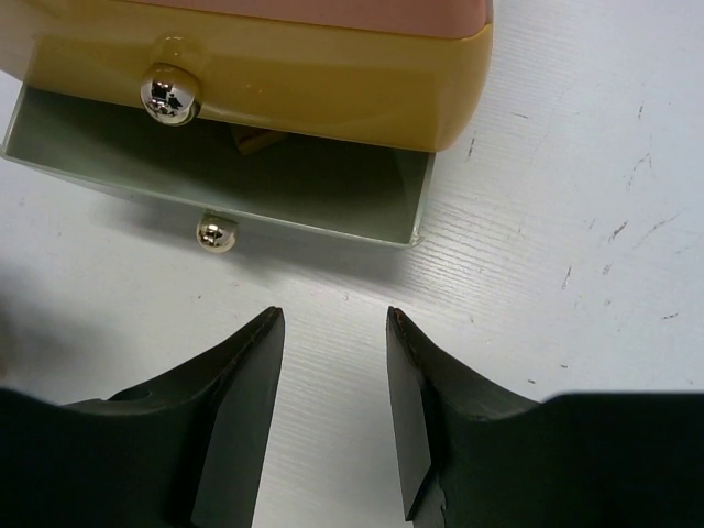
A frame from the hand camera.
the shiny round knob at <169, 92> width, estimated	22mm
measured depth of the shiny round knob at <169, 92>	161mm
